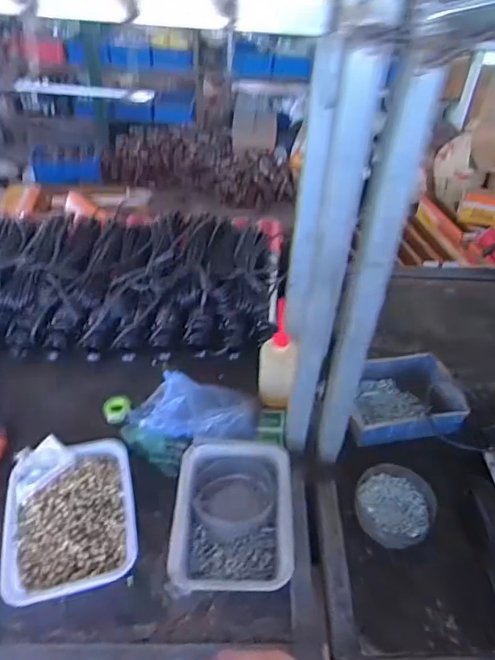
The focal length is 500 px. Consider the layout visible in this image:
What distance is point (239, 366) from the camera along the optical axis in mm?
1217

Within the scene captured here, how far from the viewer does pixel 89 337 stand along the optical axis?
1.164 metres

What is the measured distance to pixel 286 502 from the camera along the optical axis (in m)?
0.879

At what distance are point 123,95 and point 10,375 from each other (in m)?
0.810

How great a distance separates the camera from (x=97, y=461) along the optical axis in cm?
91.8

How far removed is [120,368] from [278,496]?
47.0cm

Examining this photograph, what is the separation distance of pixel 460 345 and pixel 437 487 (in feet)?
1.809

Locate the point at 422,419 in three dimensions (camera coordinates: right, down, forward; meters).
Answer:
(0.359, 0.183, 1.022)

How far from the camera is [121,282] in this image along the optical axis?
1.217 meters

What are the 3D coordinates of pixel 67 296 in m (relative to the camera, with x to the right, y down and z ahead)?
(-0.417, -0.080, 1.187)

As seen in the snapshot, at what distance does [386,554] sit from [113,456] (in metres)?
0.507

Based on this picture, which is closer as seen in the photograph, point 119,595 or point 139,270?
point 119,595

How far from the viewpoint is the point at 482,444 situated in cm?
101.1

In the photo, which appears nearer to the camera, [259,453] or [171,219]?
[259,453]

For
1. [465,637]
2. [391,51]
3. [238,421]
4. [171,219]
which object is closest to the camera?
[391,51]

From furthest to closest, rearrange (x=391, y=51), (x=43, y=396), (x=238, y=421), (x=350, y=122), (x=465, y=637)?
(x=43, y=396)
(x=238, y=421)
(x=465, y=637)
(x=350, y=122)
(x=391, y=51)

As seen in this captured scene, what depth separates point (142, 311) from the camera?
120.2 centimetres

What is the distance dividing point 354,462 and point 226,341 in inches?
15.46

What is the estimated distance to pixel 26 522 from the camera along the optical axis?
827 mm

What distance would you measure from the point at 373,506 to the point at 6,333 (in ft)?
2.860

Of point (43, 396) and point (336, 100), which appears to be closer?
point (336, 100)

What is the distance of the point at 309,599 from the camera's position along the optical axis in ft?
2.674

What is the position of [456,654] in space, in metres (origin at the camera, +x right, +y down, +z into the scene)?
(0.315, 0.487, 0.757)
